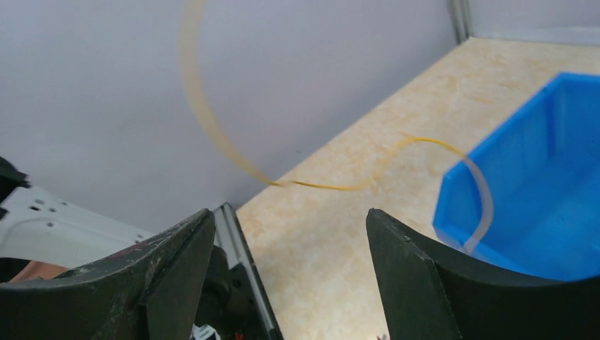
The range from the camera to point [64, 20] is 0.490 meters.
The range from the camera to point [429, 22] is 0.737 meters.
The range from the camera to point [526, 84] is 0.540 meters.
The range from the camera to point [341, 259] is 0.471 meters.
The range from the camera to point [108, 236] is 0.342 meters.
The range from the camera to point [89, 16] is 0.500 meters.
